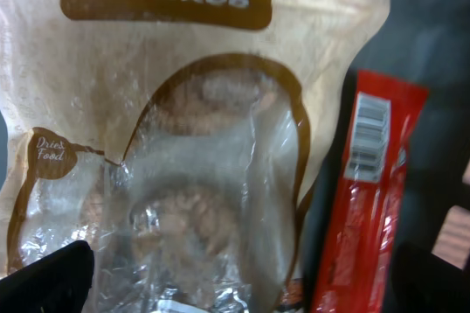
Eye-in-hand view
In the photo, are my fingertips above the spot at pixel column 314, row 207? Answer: No.
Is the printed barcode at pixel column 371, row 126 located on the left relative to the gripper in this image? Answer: no
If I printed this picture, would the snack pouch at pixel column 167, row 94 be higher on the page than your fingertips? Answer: Yes.
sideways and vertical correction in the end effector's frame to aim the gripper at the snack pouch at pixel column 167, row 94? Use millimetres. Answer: Move 29mm left and 44mm up.
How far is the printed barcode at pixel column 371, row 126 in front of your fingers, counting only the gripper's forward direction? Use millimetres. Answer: 39mm along the approach axis.
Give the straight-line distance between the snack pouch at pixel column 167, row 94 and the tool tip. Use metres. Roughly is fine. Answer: It's 0.07m.
